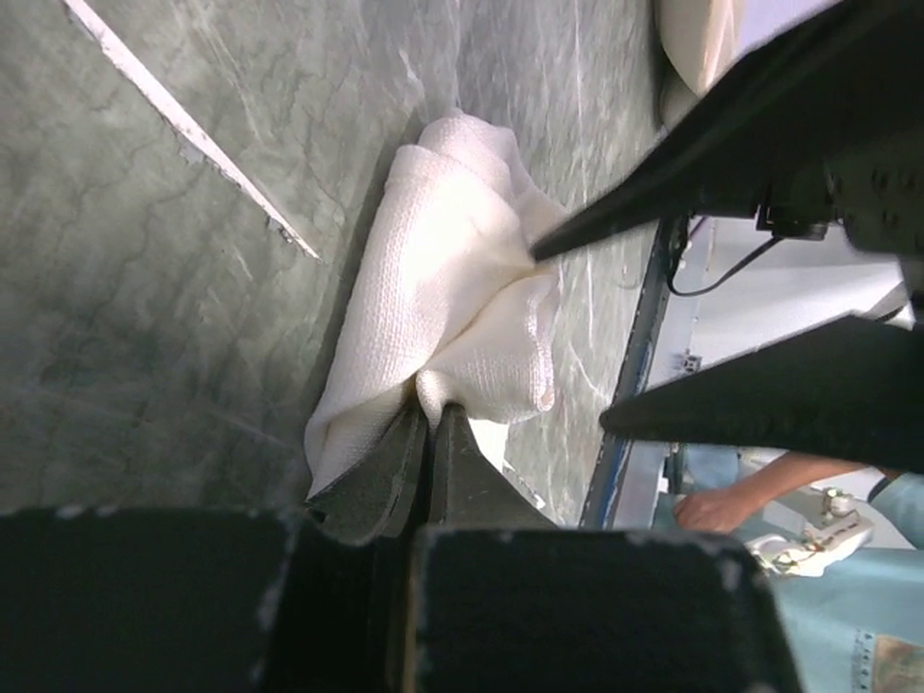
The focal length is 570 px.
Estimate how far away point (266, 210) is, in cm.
10.2
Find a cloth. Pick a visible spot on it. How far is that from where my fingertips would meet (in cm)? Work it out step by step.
Where the fingertips would meet: at (437, 417), depth: about 14.9 cm
Cloth: at (454, 309), depth: about 14.0 cm
Ahead = object depth - fingertip depth = 14.0 - 14.9 = -0.9 cm
Right of the fingertips: about 0.4 cm
Down from the fingertips: about -2.8 cm
Straight-line distance = sqrt(ahead^2 + right^2 + down^2) = sqrt((-0.9)^2 + 0.4^2 + (-2.8)^2) = 3.0 cm
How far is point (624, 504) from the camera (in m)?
0.546
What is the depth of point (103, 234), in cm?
7.7
